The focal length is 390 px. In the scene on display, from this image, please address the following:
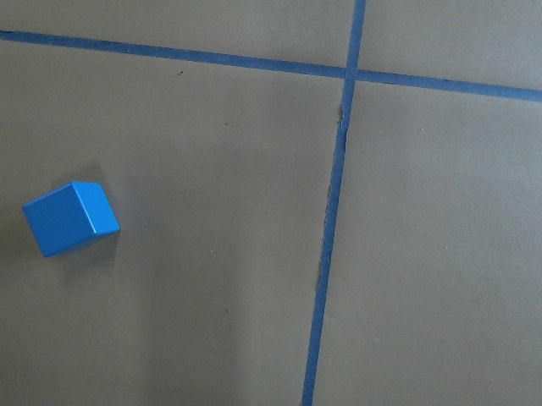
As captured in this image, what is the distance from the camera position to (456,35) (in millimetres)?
359

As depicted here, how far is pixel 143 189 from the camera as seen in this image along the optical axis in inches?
14.70

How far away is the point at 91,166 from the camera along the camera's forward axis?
376 mm

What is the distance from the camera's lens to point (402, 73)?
1.185 feet

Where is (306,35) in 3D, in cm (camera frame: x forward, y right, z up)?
(36.4, 3.2, 15.5)

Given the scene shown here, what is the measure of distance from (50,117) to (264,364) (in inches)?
12.32

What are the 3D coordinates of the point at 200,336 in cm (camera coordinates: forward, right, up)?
(37.1, -6.8, -12.8)

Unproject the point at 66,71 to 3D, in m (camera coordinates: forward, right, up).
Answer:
(0.375, -0.197, 0.125)

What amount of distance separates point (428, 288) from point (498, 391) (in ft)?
0.38

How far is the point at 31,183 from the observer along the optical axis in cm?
37.9

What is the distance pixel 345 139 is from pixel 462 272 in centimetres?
16.4

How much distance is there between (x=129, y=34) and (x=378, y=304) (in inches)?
13.66

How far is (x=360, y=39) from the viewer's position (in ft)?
1.19

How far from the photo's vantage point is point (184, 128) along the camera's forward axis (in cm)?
37.1

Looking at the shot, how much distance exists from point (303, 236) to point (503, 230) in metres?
0.18

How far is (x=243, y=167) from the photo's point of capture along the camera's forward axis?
0.37 metres

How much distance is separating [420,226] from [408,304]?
73 mm

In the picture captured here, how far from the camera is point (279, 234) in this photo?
0.37 metres
